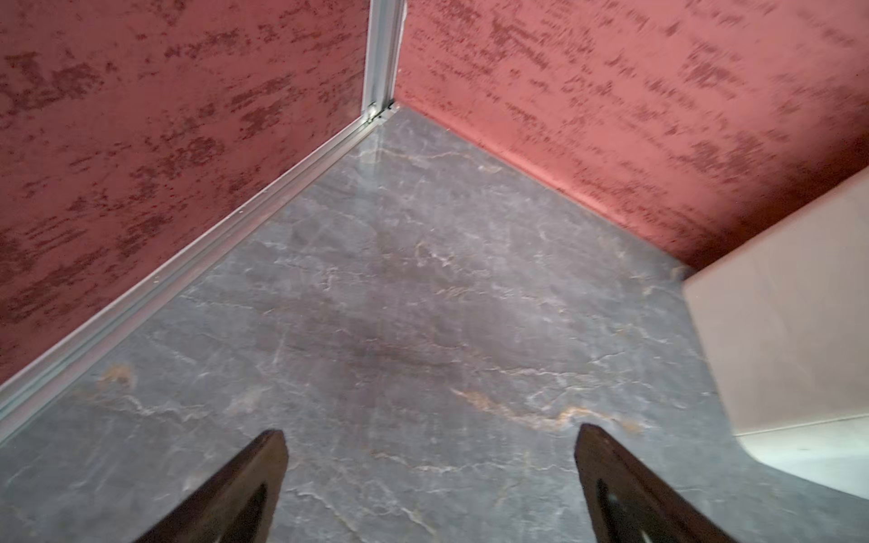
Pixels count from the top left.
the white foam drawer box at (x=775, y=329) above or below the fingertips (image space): Above.
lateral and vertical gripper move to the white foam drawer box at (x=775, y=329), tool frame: 12.4in right; 3.3in down.
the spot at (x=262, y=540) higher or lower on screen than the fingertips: Lower.
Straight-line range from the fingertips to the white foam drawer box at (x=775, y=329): 14.3in.
